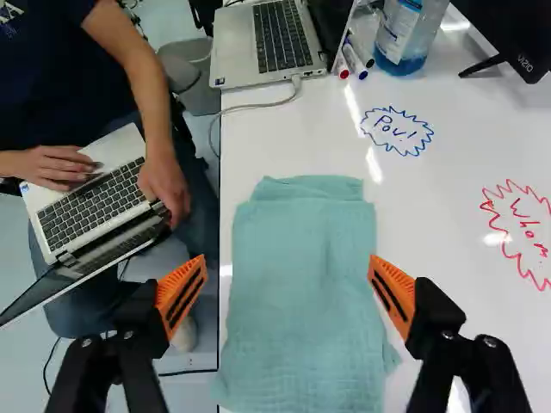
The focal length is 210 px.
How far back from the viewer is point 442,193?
0.266 m

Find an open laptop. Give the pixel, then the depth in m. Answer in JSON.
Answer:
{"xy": [98, 202], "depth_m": 0.450}

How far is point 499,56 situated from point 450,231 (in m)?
0.318

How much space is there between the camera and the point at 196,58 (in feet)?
3.959

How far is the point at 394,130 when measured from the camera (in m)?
0.316

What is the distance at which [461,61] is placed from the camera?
0.368 metres

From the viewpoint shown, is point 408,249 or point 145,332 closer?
point 145,332

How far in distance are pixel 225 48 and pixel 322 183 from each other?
38.2cm

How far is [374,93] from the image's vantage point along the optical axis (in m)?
0.353

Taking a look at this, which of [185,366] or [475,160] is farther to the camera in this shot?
[185,366]

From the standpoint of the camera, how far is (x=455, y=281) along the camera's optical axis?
0.222 m

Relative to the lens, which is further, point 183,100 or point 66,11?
point 183,100

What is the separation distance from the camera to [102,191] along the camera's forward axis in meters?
0.455

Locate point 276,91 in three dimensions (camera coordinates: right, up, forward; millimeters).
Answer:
(-11, 226, 377)

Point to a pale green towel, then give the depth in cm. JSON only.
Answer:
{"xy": [301, 284], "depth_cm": 22.0}

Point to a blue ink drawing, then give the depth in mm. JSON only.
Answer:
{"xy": [397, 132], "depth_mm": 314}

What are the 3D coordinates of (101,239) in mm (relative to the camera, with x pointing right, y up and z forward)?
(-405, -56, 454)

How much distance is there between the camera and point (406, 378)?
0.628 feet

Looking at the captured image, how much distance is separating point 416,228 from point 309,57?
0.363m

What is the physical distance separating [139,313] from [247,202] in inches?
7.04
